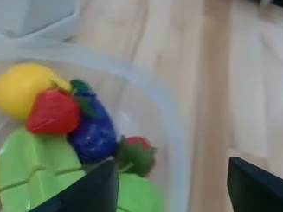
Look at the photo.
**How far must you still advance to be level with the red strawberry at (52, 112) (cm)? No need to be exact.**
7 cm

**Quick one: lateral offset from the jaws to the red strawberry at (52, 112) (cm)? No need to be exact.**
7 cm to the left

